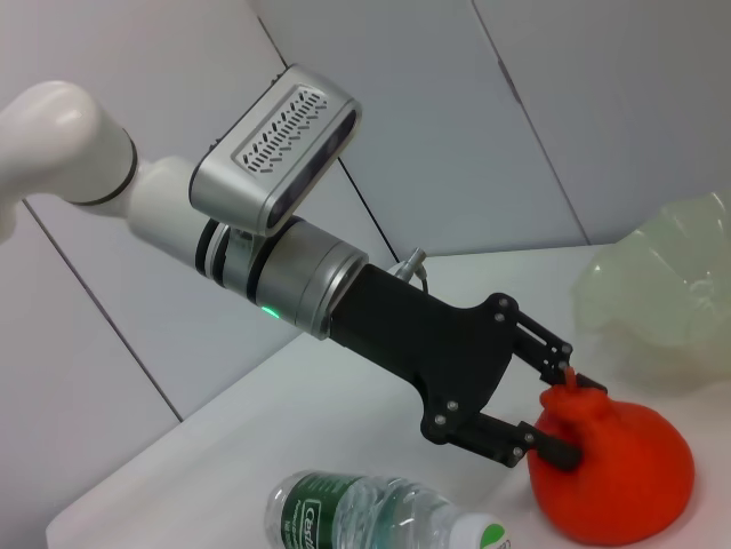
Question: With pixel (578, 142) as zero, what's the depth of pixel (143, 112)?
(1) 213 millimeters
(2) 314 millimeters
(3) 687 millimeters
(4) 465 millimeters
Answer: 1

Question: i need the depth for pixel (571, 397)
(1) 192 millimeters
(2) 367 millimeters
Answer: 2

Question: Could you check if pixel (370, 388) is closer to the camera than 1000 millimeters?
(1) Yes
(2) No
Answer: 1

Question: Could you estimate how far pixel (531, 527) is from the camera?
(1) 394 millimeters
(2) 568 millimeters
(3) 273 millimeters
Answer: 1

